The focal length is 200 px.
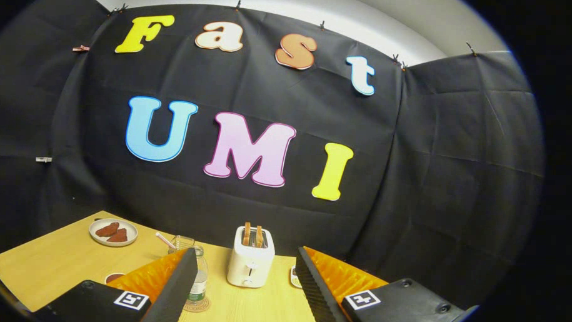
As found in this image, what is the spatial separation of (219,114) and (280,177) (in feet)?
1.330

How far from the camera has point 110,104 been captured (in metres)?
0.686

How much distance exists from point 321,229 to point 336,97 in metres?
0.721

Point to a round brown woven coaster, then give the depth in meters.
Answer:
[199, 306], 0.369 meters

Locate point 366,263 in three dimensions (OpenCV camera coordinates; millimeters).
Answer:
(455, 609, 908)

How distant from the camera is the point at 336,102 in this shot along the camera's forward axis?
0.927 m

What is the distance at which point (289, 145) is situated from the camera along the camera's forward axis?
0.876m

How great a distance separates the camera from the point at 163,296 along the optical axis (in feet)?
0.204

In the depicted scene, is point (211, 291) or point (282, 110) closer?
point (211, 291)

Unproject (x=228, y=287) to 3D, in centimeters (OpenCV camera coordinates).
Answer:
(-15.9, 44.9, 50.1)

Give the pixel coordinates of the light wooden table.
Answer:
[52,266]

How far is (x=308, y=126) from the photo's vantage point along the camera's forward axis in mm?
895

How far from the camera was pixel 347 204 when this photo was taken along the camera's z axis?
96.5 centimetres

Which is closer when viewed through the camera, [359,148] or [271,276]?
[271,276]

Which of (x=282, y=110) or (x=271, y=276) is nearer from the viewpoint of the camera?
(x=271, y=276)

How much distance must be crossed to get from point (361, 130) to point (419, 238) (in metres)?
0.663

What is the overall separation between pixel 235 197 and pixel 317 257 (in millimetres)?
745

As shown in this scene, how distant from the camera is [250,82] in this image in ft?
2.717

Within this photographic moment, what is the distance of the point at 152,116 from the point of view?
744mm
